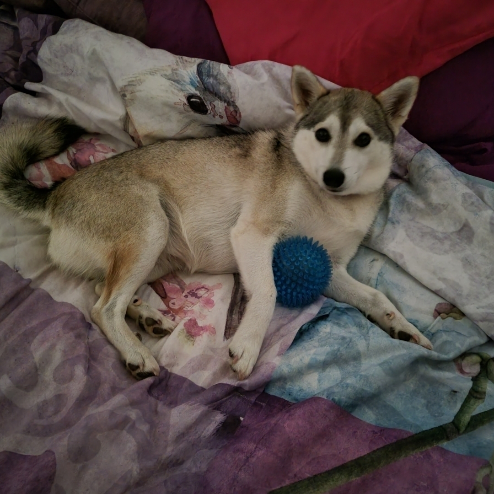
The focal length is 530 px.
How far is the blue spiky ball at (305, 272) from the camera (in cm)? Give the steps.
Endpoints: (299, 236), (299, 307)
True size ≈ 8.6 cm
Size in pixels = 307 − 236 = 71 px
Distance from the camera = focal length × true size ÷ size in pixels = 530 × 8.6 ÷ 71 = 64.2 cm
